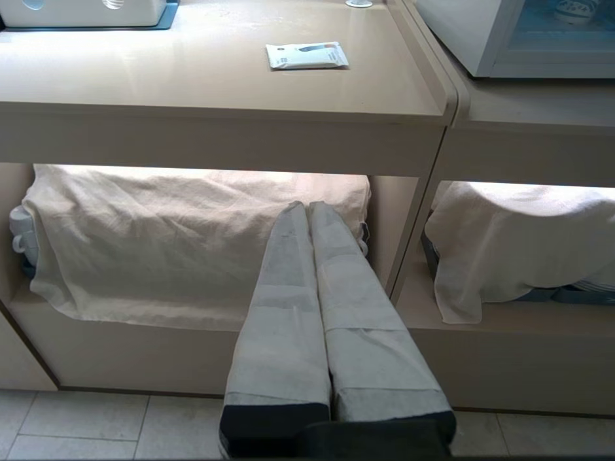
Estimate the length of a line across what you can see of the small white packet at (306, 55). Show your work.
True size ≈ 12.1 cm
Opposite edges: (269, 57), (344, 54)
Size in pixels = √((344 − 269)² + (57 − 54)²) = 75 px
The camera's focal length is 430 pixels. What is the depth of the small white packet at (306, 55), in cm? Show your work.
Depth = focal length × true size ÷ size in pixels = 430 × 12.1 ÷ 75 = 69.4 cm
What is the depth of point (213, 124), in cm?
57.9
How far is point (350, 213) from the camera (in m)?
0.868
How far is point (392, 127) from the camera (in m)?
0.571
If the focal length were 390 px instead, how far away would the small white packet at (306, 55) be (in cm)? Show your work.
Depth = focal length × true size ÷ size in pixels = 390 × 12.1 ÷ 75 = 62.9 cm
